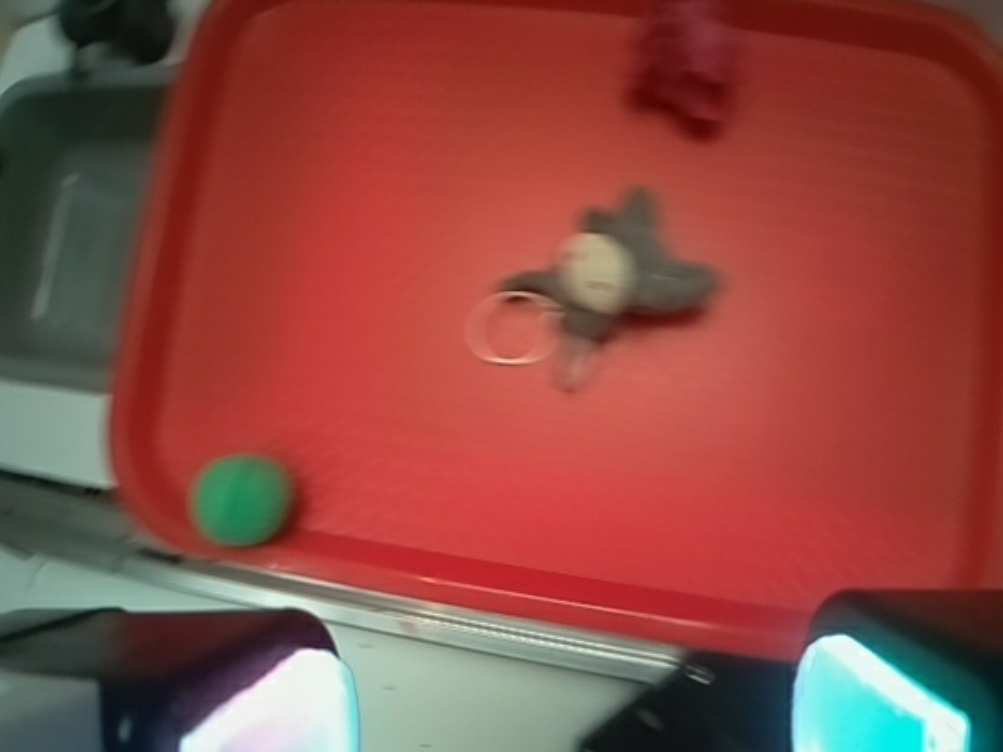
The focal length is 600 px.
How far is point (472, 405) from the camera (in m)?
0.284
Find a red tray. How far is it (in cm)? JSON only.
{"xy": [383, 150], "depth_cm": 29.4}
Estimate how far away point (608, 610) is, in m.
0.265
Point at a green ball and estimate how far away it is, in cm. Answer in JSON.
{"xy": [241, 496], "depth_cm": 25.6}
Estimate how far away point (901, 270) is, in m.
0.274
